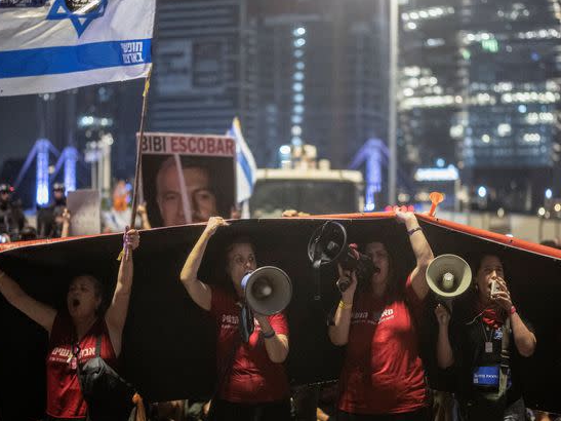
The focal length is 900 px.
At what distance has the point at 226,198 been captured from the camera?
1030 centimetres

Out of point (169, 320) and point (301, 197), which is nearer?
point (169, 320)

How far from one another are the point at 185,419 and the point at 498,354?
14.7 ft

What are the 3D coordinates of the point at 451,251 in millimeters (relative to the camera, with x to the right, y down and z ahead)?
(1191, 282, 6214)

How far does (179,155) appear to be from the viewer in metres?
9.99

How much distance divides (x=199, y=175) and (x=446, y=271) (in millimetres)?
5176

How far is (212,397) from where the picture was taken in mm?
5732

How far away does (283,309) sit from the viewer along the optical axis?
17.6 ft

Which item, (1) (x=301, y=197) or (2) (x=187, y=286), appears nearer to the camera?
(2) (x=187, y=286)

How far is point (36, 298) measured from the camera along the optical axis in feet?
19.6

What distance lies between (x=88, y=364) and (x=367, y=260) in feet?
5.94

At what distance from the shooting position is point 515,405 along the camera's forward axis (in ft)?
18.7

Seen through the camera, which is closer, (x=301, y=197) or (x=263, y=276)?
(x=263, y=276)

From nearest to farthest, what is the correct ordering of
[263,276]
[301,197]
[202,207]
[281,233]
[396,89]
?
[263,276]
[281,233]
[202,207]
[301,197]
[396,89]

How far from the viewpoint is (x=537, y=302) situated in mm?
6274

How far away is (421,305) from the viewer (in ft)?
18.9

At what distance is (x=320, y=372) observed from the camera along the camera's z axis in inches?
245

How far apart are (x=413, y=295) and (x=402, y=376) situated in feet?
1.82

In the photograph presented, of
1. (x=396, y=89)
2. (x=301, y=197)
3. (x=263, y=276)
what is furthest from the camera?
(x=396, y=89)

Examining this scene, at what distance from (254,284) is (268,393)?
71 cm

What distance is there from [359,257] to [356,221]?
0.51 meters

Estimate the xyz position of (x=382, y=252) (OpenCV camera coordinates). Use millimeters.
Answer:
(648, 265, 5716)

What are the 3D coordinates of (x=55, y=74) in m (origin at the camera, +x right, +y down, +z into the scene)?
(-1.74, -1.05, 6.97)
